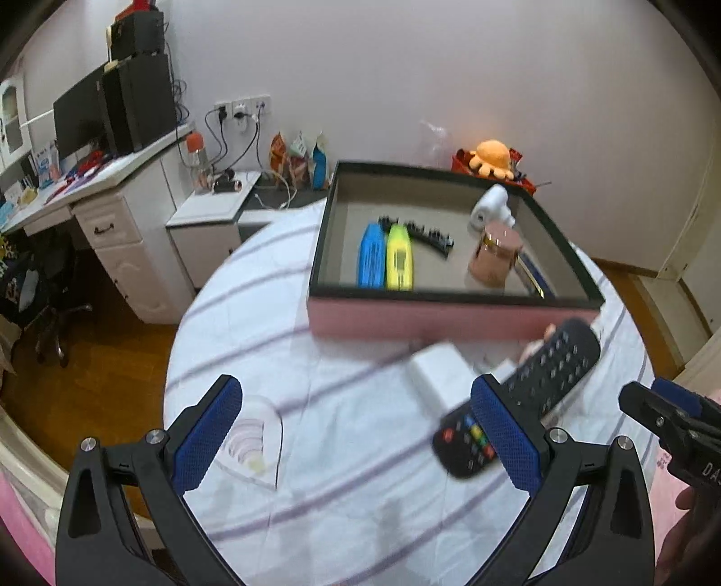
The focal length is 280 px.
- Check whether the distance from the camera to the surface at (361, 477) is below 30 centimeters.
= Yep.
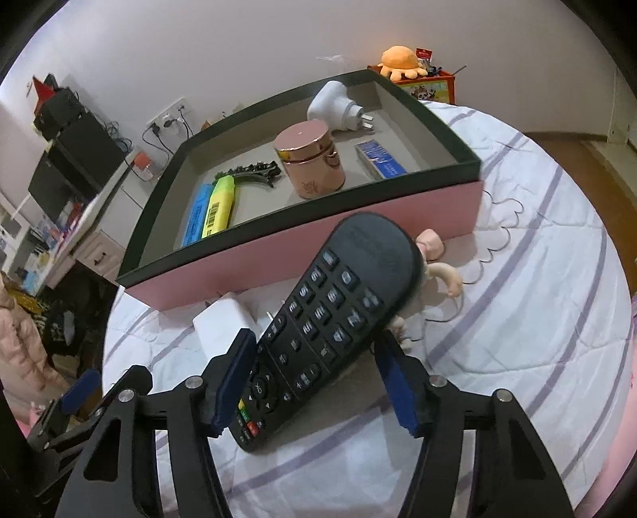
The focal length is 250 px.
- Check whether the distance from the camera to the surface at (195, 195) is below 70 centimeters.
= Yep.
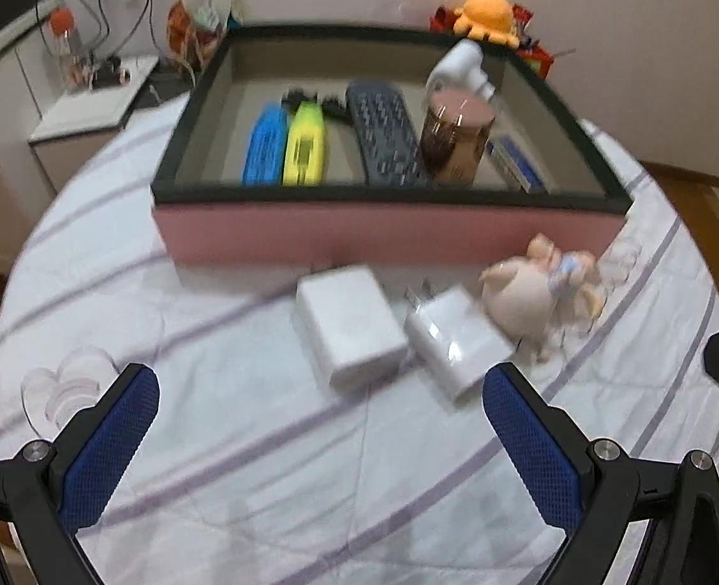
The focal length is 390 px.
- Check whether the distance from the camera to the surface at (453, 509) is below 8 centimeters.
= Nope.
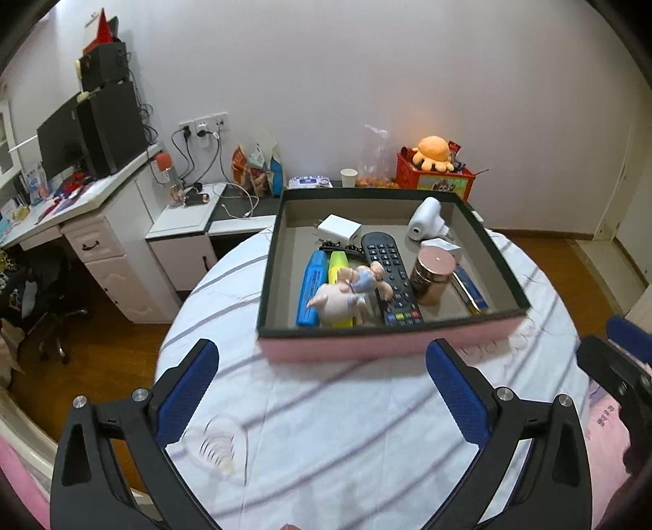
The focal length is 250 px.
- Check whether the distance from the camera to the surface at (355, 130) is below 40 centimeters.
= Nope.
